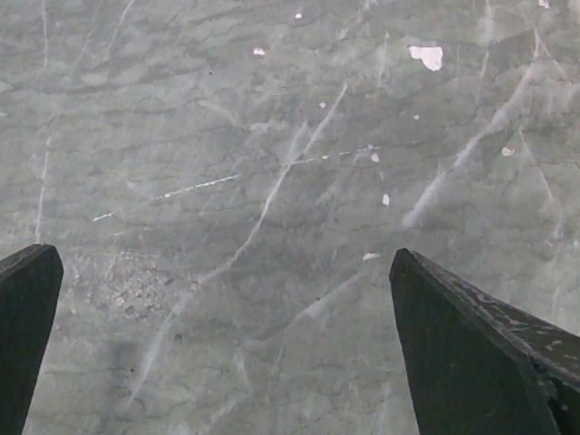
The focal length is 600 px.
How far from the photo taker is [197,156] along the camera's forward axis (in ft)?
0.684

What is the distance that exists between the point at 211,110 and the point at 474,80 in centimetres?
9.7

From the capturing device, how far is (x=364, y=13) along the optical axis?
23.4cm

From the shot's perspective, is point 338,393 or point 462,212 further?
point 462,212

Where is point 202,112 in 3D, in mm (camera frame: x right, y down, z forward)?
(-32, -38, 215)

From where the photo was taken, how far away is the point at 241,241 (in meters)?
0.197

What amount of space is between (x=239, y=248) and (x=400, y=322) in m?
0.066

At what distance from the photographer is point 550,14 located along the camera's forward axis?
236mm

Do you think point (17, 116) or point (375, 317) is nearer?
point (375, 317)

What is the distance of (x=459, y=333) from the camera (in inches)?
4.23

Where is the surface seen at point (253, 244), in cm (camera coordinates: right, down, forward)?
(-1.2, 0.9, 19.6)

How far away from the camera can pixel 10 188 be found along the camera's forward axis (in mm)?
202

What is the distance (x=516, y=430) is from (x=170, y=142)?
0.154 m

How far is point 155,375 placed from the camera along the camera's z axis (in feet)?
0.589

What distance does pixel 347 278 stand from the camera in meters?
0.193

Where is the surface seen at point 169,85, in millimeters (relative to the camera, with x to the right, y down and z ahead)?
(-45, -49, 219)

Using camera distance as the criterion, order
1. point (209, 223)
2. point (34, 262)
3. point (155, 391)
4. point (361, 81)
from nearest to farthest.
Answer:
1. point (34, 262)
2. point (155, 391)
3. point (209, 223)
4. point (361, 81)

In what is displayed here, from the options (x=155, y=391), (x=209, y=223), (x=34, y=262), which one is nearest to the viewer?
(x=34, y=262)

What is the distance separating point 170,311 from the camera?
0.613 feet

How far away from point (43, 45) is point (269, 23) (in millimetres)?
88

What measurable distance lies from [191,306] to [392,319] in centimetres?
6.2

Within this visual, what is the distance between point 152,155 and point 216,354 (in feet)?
0.239

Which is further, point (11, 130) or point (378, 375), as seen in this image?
point (11, 130)
